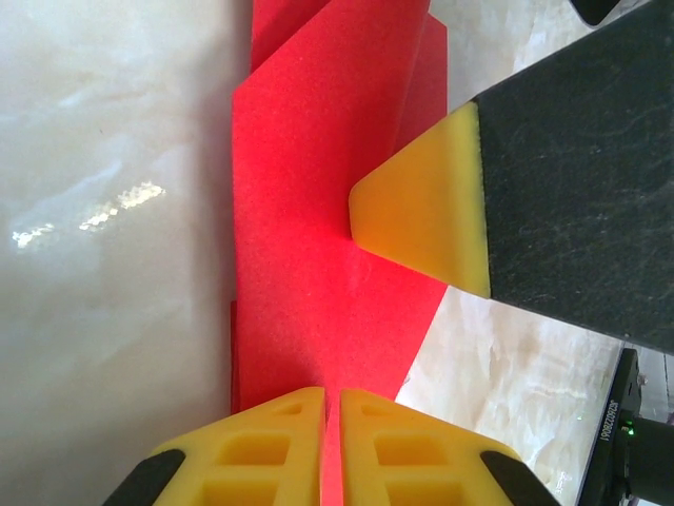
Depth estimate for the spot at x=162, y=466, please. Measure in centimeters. ~6.0 cm.
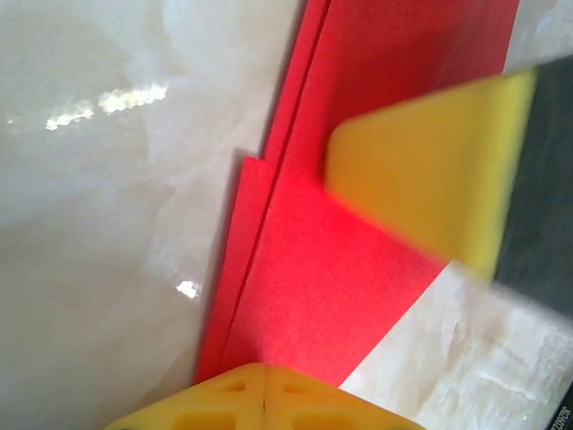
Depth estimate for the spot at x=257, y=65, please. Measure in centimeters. ~8.0 cm.
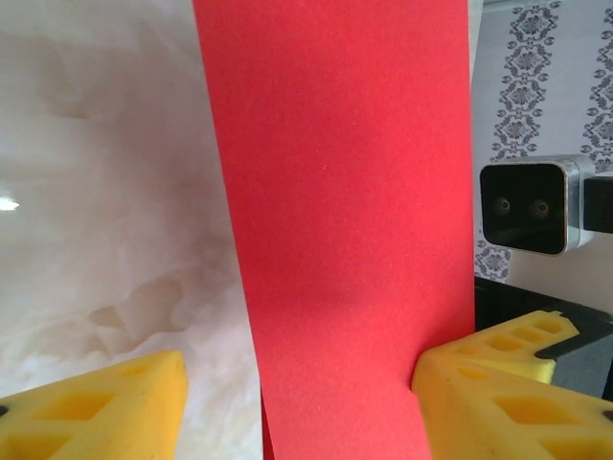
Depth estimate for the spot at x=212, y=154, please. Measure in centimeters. ~16.6 cm.
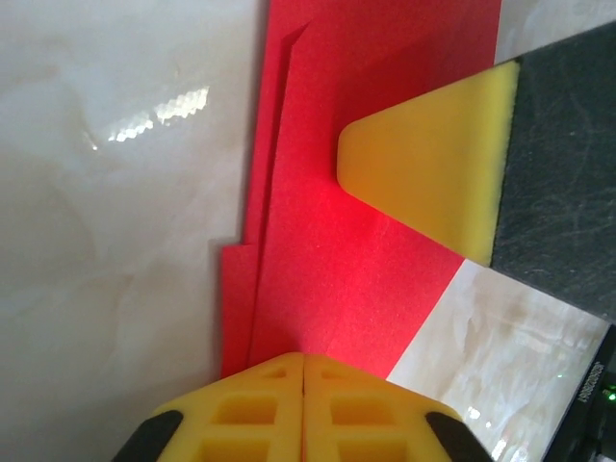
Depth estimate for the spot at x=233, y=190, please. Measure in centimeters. ~7.7 cm.
